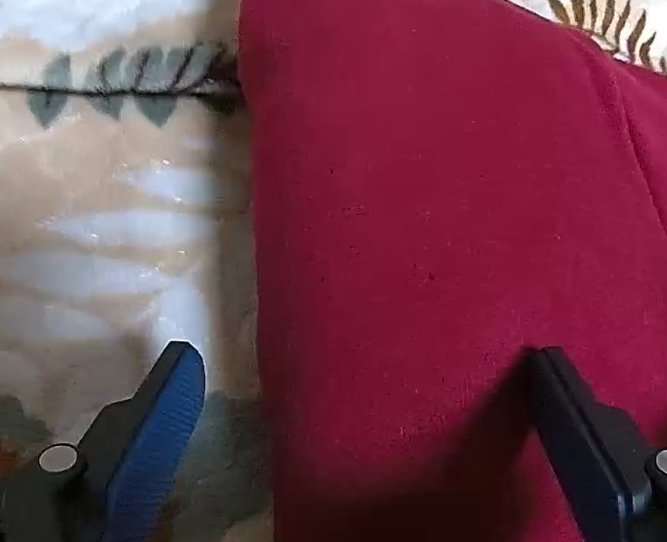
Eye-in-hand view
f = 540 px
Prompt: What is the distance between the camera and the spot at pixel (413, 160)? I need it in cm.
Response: 12.8 centimeters

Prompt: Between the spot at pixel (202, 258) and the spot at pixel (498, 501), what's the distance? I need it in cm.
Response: 10.9 centimeters

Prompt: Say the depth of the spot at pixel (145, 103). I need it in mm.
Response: 178 millimeters

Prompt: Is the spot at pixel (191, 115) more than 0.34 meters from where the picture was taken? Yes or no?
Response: no

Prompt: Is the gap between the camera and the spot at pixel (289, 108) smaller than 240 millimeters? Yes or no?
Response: yes

